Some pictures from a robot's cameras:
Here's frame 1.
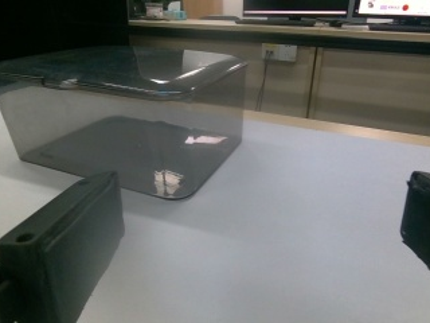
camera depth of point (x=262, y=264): 0.20 m
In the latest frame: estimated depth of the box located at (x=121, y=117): 0.25 m
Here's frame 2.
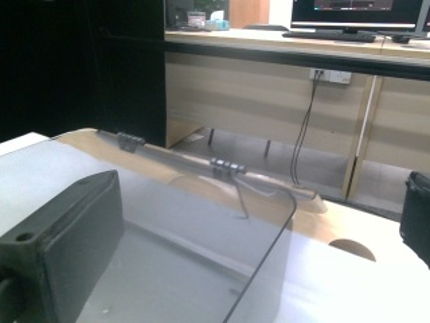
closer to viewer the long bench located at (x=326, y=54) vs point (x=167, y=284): point (x=167, y=284)
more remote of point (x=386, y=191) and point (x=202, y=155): point (x=202, y=155)
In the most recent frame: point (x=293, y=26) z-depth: 1.57 m
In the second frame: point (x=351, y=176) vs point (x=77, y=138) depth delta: 0.86 m
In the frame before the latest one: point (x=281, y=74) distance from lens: 1.46 m
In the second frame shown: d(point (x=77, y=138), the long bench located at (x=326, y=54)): 0.75 m
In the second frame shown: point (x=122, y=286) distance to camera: 0.25 m
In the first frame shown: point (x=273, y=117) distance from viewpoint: 0.53 m
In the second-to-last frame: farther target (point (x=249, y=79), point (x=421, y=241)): point (x=249, y=79)
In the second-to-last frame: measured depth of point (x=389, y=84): 1.30 m
